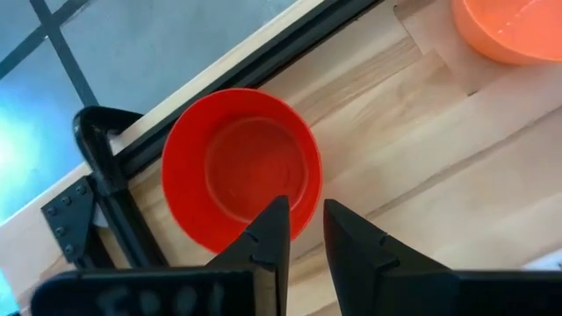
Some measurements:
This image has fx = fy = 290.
- Estimate depth: the orange mini bowl located at (241, 156).
- 244 millimeters
- gripper has to go right for the orange mini bowl located at (241, 156)? (Y/N)
- N
